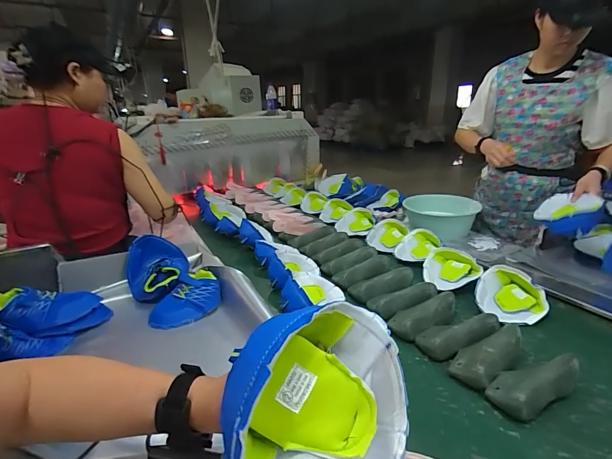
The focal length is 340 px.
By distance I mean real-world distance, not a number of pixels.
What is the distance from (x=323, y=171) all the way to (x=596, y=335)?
70.50 inches

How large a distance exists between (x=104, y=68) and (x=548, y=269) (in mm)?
1580

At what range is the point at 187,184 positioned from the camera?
2.141 metres

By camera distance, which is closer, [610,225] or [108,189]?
[108,189]

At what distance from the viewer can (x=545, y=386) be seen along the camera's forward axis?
0.635 meters

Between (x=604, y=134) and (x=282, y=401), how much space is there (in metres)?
1.476

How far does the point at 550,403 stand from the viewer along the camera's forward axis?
25.19 inches

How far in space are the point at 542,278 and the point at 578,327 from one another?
259 millimetres

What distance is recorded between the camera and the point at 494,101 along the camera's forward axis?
1.328m

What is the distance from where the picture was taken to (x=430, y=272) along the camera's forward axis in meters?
1.126

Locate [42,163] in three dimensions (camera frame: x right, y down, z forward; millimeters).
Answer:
(-720, -180, 920)

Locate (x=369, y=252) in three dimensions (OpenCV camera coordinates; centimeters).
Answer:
(22.4, 8.3, 119.3)

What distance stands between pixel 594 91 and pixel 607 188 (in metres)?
0.444

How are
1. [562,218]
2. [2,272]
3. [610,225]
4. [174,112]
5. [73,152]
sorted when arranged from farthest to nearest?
[174,112] → [610,225] → [562,218] → [73,152] → [2,272]

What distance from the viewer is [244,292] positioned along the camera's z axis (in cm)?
90.3

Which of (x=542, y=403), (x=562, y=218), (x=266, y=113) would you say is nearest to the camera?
(x=542, y=403)

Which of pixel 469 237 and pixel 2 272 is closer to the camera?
pixel 2 272

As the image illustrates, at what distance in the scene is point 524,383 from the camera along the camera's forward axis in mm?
640

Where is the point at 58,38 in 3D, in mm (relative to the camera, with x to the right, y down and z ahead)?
(-696, -537, 944)

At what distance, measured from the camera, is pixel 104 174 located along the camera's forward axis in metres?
0.988

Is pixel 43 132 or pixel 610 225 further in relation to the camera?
pixel 610 225

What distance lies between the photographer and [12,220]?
0.957 metres

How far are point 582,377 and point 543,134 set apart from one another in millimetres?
894
